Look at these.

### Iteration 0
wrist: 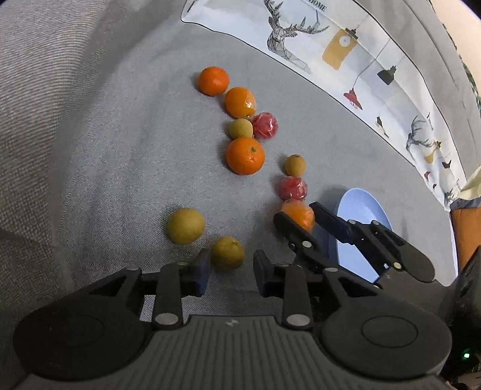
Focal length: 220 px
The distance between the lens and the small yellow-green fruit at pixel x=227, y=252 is 6 inches.

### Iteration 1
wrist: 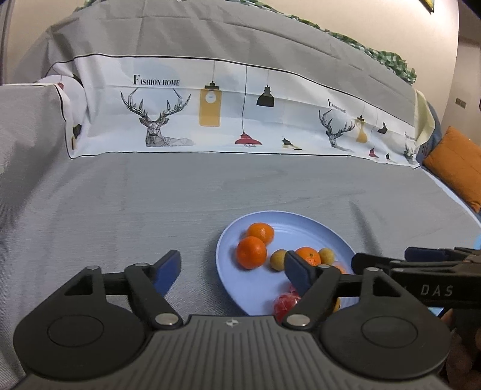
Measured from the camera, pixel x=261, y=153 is 23 inches away.

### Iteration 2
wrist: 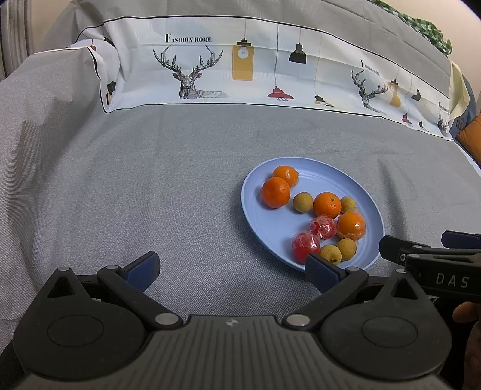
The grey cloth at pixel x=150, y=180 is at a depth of 12 inches.
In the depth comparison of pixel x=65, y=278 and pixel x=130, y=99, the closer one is pixel x=65, y=278.
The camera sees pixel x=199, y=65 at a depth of 21 inches.
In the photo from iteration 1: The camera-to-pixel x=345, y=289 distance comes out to 3 inches.
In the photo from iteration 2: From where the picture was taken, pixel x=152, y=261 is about 5 inches away.
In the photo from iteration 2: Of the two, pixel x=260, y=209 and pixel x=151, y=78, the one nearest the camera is pixel x=260, y=209.
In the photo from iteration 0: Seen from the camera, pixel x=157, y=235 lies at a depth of 7 inches.
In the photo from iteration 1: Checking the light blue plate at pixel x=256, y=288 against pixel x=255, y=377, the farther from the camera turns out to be the light blue plate at pixel x=256, y=288.
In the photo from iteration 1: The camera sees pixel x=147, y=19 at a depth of 17 inches.
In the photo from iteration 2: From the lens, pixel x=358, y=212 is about 11 inches away.
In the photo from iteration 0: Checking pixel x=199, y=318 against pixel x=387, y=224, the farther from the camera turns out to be pixel x=387, y=224.
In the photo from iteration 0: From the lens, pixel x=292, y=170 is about 10 inches away.
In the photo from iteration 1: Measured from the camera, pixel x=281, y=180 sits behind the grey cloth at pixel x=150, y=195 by 5 inches.
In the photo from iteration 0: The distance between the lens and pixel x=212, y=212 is 8 inches.
